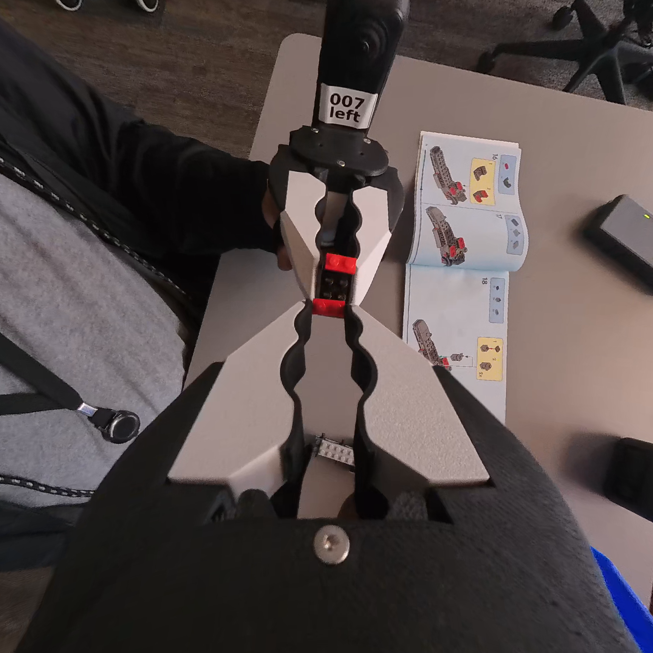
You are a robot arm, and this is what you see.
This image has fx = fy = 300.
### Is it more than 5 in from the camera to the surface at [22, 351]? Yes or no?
yes

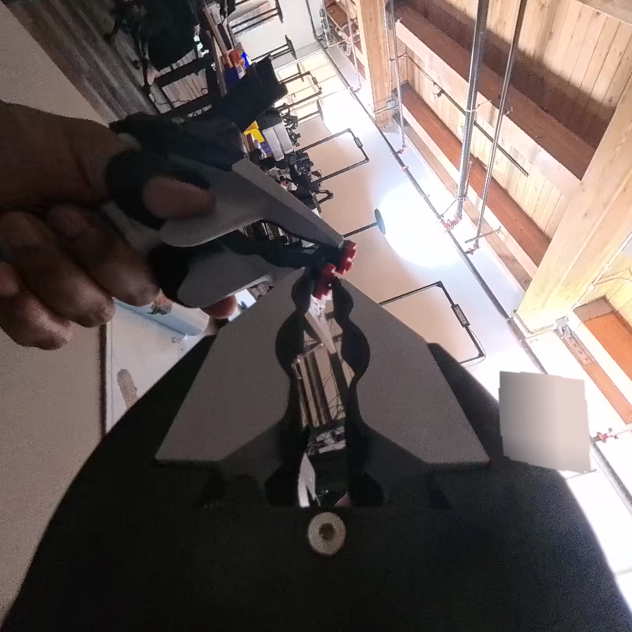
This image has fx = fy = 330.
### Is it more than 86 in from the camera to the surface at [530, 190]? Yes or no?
yes

